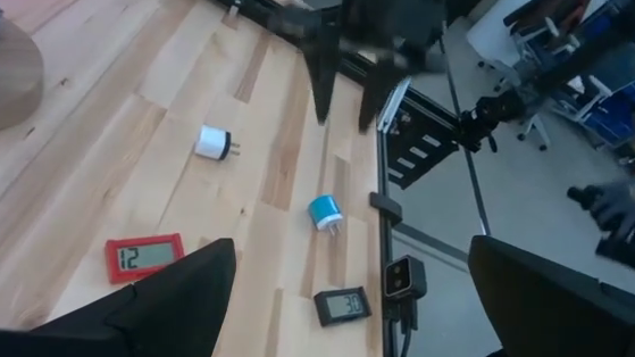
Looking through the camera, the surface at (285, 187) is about 0.486 m away.
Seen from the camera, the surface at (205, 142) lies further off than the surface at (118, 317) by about 0.368 m.
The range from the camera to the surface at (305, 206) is 0.484 m.
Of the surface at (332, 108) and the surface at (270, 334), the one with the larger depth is the surface at (332, 108).
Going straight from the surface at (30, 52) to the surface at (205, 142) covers 0.182 m.
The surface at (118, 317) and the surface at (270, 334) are 0.328 m apart.
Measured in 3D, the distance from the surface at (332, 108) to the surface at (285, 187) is 0.224 m.
